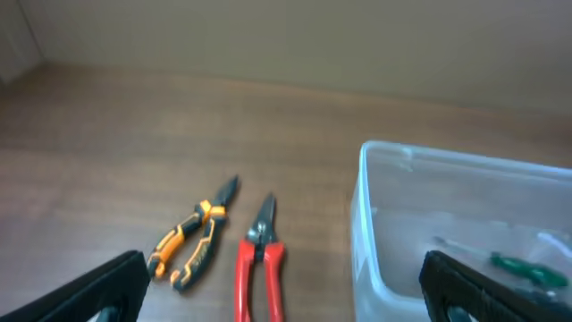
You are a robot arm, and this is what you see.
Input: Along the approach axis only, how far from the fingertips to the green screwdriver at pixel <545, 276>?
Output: 166 mm
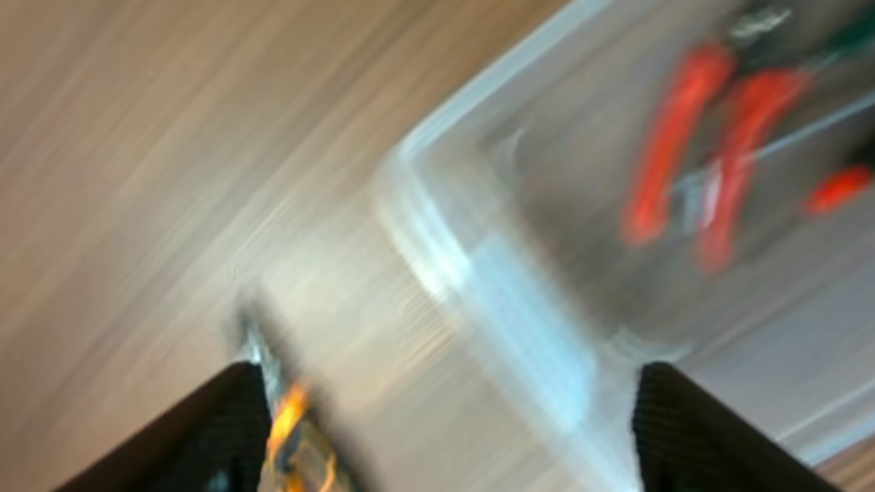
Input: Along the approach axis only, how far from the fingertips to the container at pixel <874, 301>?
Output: 171 mm
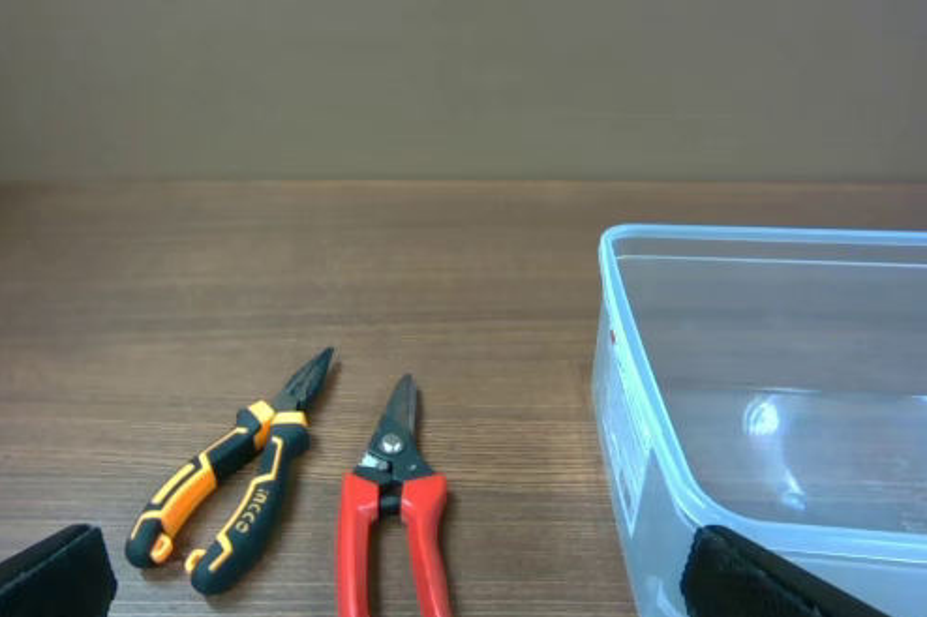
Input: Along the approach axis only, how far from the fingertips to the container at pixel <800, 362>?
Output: 225 mm
